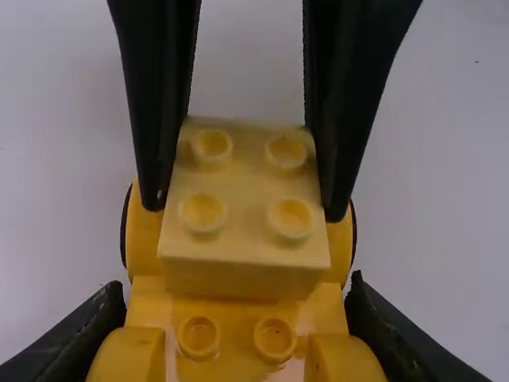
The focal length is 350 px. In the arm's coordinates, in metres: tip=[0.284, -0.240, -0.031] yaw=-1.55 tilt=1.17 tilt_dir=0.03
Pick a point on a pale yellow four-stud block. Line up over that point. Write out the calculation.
Pale yellow four-stud block: at (242, 193)
Where the gripper would land: (229, 303)
Gap right in the image: about 0.004 m
Gap up in the image: about 0.011 m
Image right, in the arm's axes = (cos(yaw), sin(yaw)) = (cos(-1.55), sin(-1.55)) = (0.021, -1.000)
Image up, in the arm's axes = (-sin(yaw), cos(yaw)) = (1.000, 0.021)
Move = gap right * image right + gap up * image up = 0.004 * (0.021, -1.000) + 0.011 * (1.000, 0.021) = (0.011, -0.004) m
Goal = tip + move = (0.284, -0.240) + (0.011, -0.004) = (0.295, -0.244) m
Distance to move = sqrt(0.011^2 + (-0.004)^2) = 0.012 m
Lined up to begin with (within 0.02 m)? 0.012 < 0.02, so yes
